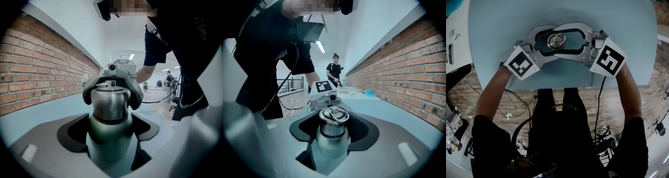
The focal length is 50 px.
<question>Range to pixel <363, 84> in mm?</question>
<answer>Roughly 1063 mm</answer>
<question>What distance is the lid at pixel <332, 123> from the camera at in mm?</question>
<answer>Roughly 71 mm</answer>
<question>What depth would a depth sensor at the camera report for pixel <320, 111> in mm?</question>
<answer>Roughly 89 mm</answer>
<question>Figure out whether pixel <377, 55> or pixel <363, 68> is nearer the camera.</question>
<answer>Pixel <377, 55></answer>
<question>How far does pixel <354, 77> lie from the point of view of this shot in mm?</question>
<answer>Roughly 1755 mm</answer>
